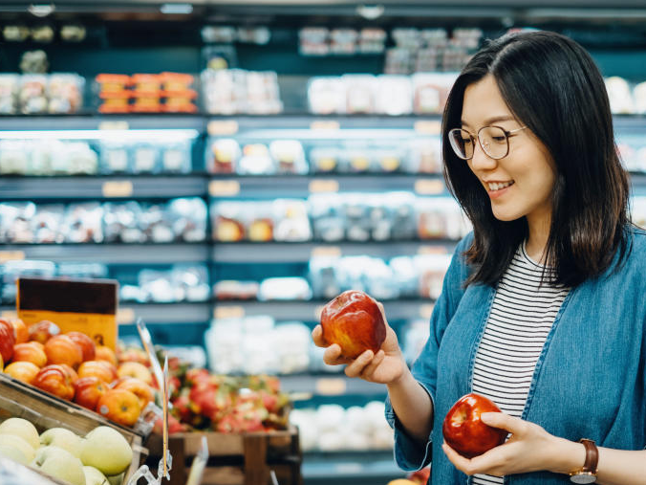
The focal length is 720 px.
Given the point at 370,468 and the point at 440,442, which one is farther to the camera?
the point at 370,468

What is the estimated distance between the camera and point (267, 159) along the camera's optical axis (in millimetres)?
4101

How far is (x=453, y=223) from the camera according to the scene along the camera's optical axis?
4126 millimetres

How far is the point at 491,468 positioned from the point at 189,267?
326 cm

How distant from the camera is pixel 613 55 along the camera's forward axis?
4.27m

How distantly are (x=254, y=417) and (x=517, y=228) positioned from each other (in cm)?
117

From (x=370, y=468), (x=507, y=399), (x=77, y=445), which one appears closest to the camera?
(x=507, y=399)

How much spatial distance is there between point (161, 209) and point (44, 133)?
0.74 meters

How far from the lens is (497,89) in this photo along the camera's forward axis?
1196mm

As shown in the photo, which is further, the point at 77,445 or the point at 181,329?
the point at 181,329

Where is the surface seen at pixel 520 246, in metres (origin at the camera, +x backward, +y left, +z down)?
(-1.37, -0.38, 0.01)

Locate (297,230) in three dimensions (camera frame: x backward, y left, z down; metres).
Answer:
(-4.08, 0.14, -0.07)

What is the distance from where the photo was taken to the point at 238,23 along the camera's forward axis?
160 inches

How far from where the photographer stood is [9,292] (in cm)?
402

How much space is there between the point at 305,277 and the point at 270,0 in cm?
154

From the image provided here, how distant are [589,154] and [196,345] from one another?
3365 mm

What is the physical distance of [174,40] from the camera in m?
4.30

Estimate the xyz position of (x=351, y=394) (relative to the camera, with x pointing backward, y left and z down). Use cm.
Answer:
(-428, -17, 91)

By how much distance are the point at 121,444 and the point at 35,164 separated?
9.59ft

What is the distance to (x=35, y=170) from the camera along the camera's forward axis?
4002mm

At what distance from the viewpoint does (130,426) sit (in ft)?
5.83

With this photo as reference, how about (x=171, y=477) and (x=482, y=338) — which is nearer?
(x=482, y=338)

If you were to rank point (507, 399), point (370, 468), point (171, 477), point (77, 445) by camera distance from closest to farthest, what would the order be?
point (507, 399) < point (77, 445) < point (171, 477) < point (370, 468)
